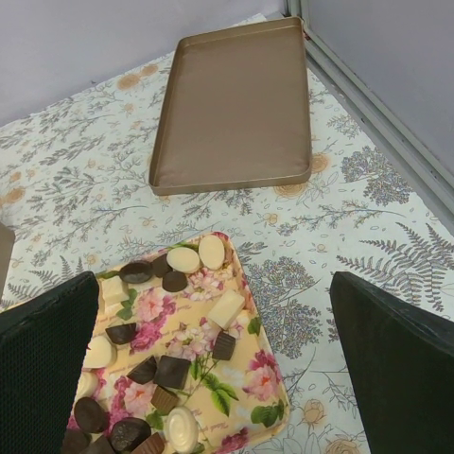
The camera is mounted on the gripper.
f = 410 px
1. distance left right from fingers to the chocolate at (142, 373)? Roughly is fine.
7 cm to the left.
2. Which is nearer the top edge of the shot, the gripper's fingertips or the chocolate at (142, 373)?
The gripper's fingertips.
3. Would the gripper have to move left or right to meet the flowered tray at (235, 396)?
Right.
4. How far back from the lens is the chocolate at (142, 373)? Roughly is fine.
38 cm.
